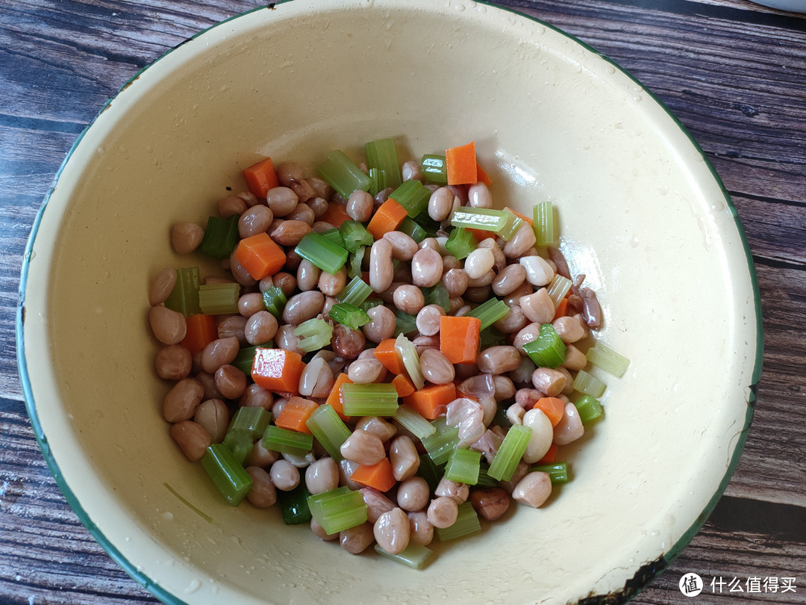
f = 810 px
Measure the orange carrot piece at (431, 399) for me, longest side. 2.0 centimeters
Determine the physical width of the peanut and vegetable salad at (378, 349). 17.5 centimeters
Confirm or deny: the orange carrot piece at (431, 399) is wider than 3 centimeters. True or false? false
